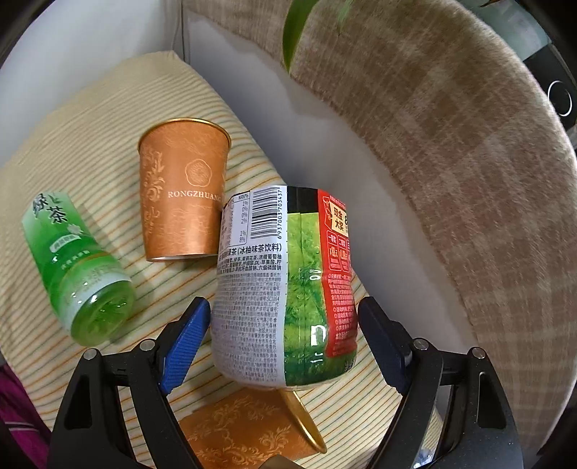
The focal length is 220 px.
I'd like to know the distance between the labelled green-and-red cup seen at (x=284, y=288) and the surface at (x=404, y=166). Roughly is fine. -> ~0.11 m
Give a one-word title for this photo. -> Grasping
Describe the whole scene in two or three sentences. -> A black gripper with blue pads reaches toward a bottle-like container with a white, green and red printed label. Around it on a striped cloth are two copper-orange cups and a green bottle lying down. A brown checked fabric covers a surface on the right.
Would the labelled green-and-red cup seen at (x=284, y=288) be more than 0.05 m from the camera in this shot? -> yes
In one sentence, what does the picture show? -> It shows a two-jawed gripper around a labelled drink container, with copper-coloured cups and a green bottle nearby on a striped cloth.
what is distance of the orange paper cup seen at (x=184, y=194) to the camera
Roughly is fine. -> ~0.11 m
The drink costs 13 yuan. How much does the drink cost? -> The drink costs 13 yuan.
